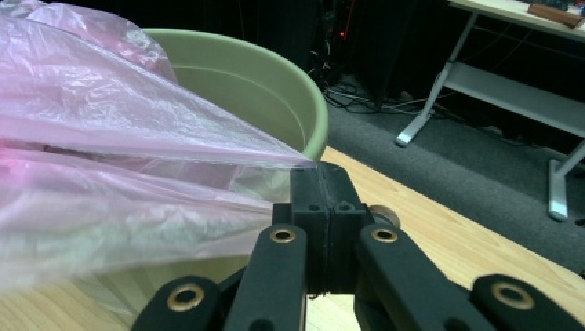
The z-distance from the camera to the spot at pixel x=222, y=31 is 4.7ft.
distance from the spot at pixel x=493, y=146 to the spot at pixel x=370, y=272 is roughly 6.7ft
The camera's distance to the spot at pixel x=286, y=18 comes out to 4.6ft.
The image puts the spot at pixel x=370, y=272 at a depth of 0.2ft.
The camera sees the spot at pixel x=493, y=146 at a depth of 5.7ft.
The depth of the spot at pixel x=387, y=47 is 5.1ft.
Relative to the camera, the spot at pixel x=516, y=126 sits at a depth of 5.8ft.
